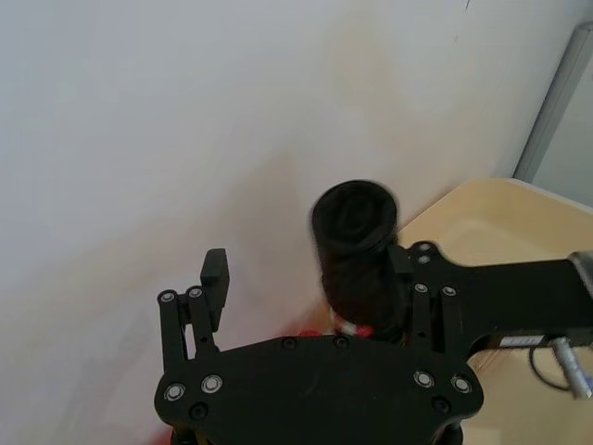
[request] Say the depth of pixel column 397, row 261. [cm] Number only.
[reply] 16.0
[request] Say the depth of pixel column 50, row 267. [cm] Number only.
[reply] 16.9
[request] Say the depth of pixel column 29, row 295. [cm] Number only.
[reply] 16.8
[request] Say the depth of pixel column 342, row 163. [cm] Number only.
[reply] 29.9
